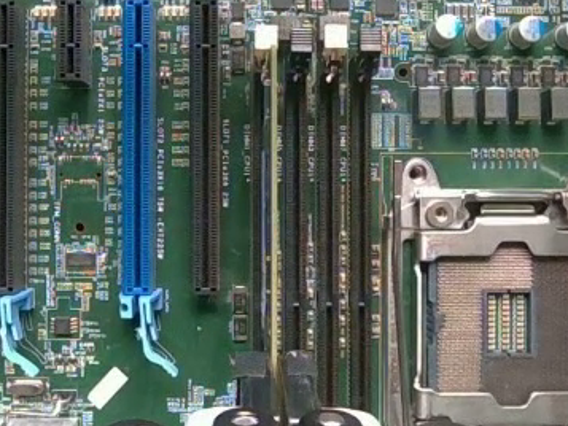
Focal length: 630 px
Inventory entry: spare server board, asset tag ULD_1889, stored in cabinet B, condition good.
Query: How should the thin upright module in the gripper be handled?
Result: Hold it by its edges and avoid touching the metal contacts.
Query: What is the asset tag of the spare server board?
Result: ULD_1889
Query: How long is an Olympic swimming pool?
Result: 50 metres
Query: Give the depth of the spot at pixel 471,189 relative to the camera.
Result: Somewhere near 20.8 cm.
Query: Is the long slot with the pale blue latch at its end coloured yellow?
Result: No, it's blue
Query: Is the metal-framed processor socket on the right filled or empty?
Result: Empty
